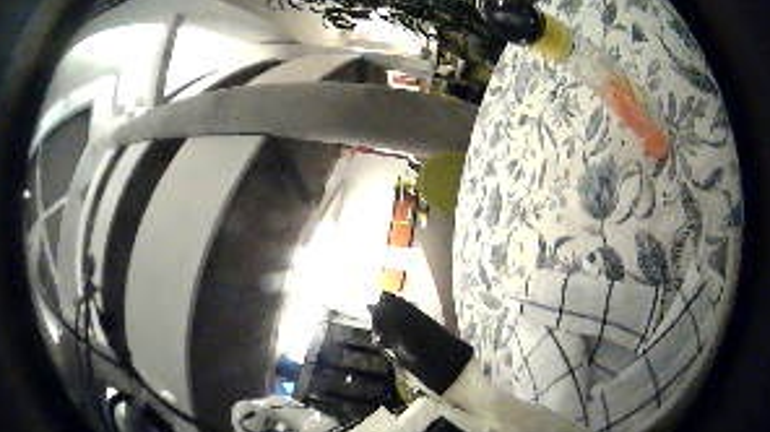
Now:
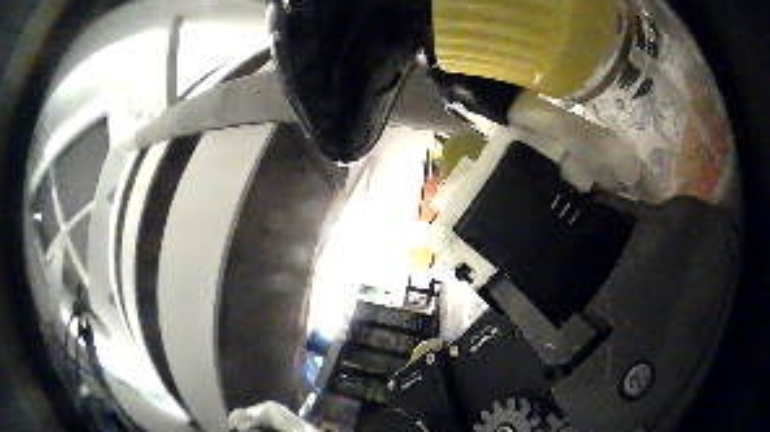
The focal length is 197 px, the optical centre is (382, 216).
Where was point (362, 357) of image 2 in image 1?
[336, 378]
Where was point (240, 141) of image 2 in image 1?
[226, 149]
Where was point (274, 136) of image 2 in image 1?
[261, 149]
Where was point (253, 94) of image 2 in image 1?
[246, 105]
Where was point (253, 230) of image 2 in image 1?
[232, 239]
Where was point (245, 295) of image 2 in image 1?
[219, 306]
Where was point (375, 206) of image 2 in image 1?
[347, 228]
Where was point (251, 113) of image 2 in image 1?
[241, 124]
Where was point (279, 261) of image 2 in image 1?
[254, 275]
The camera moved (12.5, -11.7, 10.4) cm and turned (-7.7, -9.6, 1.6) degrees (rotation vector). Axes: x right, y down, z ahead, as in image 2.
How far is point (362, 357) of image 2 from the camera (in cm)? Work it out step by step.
In image 1: (336, 378)
Lens distortion: too large to triangulate
Estimated depth: about 338.4 cm
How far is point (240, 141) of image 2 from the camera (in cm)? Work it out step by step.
In image 1: (226, 149)
Lens distortion: too large to triangulate
Estimated depth: about 177.1 cm
